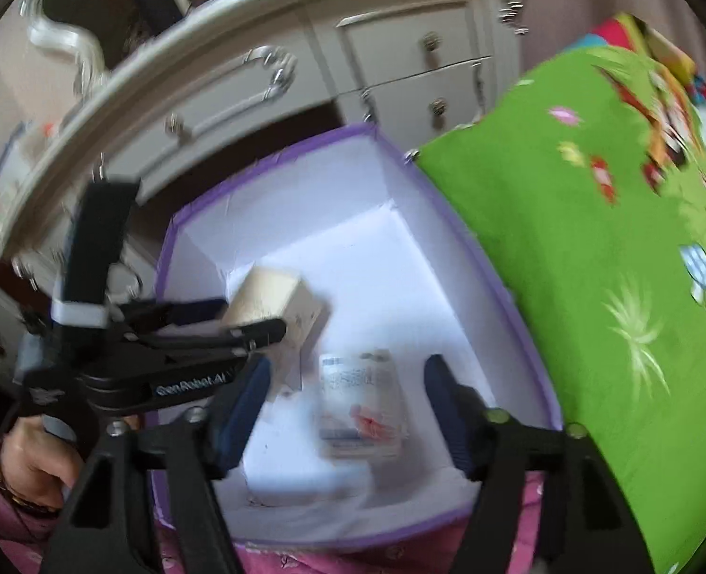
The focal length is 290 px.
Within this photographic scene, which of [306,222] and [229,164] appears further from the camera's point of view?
[229,164]

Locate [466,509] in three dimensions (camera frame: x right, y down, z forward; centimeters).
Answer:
(4.9, 9.4, 8.9)

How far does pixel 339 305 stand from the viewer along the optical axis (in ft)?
0.958

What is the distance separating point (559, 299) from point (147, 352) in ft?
0.658

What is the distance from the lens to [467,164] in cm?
17.2

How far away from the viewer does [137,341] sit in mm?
119

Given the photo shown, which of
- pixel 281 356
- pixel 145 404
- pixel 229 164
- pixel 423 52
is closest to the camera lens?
pixel 145 404

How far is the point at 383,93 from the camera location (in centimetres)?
34.1

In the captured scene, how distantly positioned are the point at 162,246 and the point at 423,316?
53.0 cm

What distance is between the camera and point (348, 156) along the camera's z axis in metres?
0.285

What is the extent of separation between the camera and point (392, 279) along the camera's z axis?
0.291 meters

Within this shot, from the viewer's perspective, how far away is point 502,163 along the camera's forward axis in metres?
0.148

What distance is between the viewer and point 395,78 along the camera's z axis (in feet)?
1.066

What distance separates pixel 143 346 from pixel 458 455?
145 mm

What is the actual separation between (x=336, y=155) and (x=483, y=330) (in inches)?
8.77

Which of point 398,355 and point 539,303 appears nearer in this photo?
point 539,303

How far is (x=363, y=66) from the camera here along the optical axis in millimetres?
304

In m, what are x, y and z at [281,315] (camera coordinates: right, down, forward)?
(-0.051, 0.020, 0.205)

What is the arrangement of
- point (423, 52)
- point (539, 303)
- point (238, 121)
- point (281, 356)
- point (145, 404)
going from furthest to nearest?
point (238, 121), point (423, 52), point (281, 356), point (539, 303), point (145, 404)

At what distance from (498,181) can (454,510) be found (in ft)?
0.569

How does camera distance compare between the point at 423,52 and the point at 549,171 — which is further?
the point at 423,52

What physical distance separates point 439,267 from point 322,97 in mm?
290

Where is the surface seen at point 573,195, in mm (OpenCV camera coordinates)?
(123, -50, 121)
